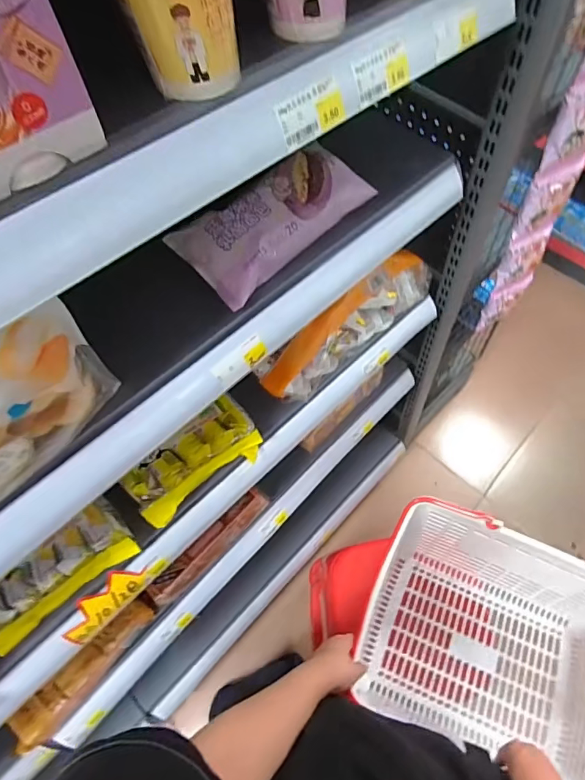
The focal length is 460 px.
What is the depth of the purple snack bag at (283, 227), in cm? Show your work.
Edges: (199, 275), (339, 158)
Real size ≈ 18.9 cm
Size in the image = √((339 − 199)² + (275 − 158)²) = 182 px
Distance from the camera = focal length × real size ÷ size in the image = 460 × 18.9 ÷ 182 = 47.8 cm
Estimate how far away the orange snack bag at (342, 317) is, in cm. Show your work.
Edges: (269, 392), (425, 264)
Real size ≈ 30.6 cm
Size in the image = √((425 − 269)² + (392 − 264)²) = 202 px
Distance from the camera = focal length × real size ÷ size in the image = 460 × 30.6 ÷ 202 = 69.7 cm
